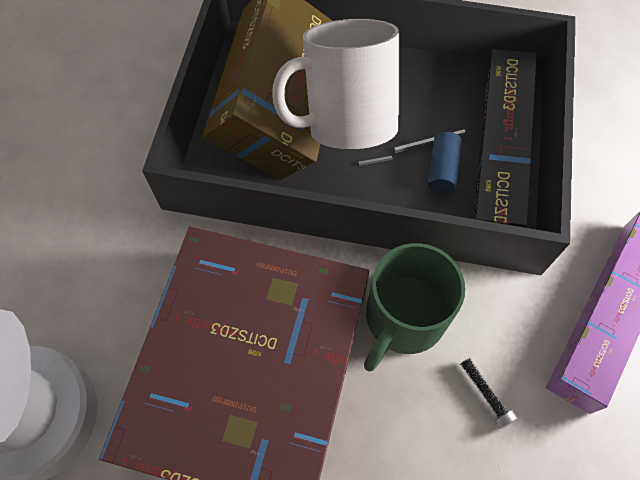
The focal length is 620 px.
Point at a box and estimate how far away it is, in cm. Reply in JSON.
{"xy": [240, 364], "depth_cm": 49.3}
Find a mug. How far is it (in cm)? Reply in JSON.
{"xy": [346, 83], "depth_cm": 51.2}
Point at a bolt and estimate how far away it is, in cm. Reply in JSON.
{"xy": [489, 395], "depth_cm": 53.4}
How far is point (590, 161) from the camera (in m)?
0.647
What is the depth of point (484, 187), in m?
0.588
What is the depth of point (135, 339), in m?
0.567
